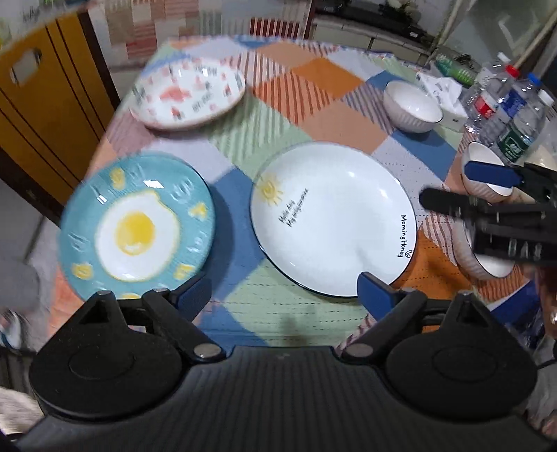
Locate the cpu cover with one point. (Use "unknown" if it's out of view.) unknown
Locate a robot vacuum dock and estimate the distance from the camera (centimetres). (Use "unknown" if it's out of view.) unknown
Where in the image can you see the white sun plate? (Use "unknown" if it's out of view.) x=332, y=219
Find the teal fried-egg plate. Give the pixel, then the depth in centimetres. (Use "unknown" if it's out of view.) x=136, y=228, 26.8 cm
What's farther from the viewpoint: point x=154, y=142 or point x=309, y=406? point x=154, y=142
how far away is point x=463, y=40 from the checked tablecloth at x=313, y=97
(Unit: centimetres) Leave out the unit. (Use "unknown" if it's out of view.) 185.4
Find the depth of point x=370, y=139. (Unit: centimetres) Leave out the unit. 39.3
